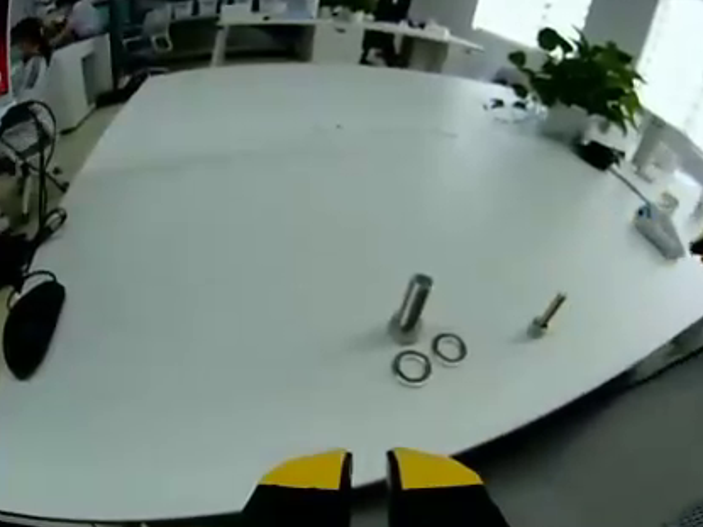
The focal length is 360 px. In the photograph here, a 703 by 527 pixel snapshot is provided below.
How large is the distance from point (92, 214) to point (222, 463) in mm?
391

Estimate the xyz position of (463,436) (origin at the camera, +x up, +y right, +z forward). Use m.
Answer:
(-0.140, 0.091, 0.258)

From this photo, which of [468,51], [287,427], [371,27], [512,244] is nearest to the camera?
[287,427]

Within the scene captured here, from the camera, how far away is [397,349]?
1.032 ft

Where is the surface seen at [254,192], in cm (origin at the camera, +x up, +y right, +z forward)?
(9.7, -13.0, 46.8)

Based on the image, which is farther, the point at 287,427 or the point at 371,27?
the point at 371,27

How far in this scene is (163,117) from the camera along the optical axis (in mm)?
654

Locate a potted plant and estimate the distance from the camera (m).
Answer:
(586, 82), 0.732 m

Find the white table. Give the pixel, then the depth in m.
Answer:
(239, 216), 0.426 m

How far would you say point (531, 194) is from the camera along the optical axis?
1.912 feet

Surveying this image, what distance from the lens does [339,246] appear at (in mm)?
407

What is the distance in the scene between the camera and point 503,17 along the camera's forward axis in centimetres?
332.5

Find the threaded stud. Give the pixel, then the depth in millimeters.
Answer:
(410, 304), 299 millimeters

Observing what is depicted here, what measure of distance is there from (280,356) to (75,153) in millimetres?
2789

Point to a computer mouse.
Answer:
[31,322]

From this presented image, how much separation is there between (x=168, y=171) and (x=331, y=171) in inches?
10.00

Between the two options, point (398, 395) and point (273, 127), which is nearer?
point (398, 395)

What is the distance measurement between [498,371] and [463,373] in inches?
1.51

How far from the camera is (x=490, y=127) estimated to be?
32.52 inches

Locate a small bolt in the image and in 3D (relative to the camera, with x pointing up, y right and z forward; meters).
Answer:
(548, 316), at (-0.051, 0.202, 0.328)

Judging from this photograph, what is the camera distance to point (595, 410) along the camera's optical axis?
28.6cm

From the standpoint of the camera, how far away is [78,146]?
2076mm
